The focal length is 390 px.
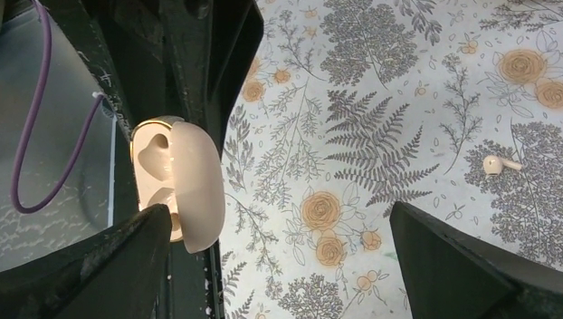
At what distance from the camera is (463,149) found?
362 mm

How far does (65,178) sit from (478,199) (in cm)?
48.8

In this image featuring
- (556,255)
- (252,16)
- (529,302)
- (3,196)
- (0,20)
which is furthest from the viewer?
(0,20)

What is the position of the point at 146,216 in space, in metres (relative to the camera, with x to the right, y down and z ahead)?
(-0.044, 0.018, 0.126)

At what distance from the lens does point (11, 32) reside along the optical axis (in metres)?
0.736

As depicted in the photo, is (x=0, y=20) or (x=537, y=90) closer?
(x=537, y=90)

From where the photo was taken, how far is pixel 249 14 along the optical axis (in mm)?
177

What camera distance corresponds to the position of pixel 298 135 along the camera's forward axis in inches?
16.94

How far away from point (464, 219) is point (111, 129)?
0.448 m

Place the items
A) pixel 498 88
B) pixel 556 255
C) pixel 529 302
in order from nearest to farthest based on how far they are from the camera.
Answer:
pixel 529 302, pixel 556 255, pixel 498 88

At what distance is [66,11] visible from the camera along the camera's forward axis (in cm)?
14.0

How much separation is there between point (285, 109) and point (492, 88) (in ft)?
0.698

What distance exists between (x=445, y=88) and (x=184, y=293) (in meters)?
0.339

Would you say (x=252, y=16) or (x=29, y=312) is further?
(x=252, y=16)

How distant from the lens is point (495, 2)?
40.9 cm

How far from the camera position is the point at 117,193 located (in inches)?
19.08

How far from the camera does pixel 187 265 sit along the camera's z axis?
1.361 feet

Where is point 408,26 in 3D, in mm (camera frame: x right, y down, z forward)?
(141, -147, 435)

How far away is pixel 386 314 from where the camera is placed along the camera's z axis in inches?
13.06

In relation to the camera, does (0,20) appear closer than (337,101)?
No

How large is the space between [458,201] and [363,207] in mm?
84

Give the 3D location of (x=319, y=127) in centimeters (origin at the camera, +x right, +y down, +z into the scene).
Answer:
(4.1, -3.5, 42.5)

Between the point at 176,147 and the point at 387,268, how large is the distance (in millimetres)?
260
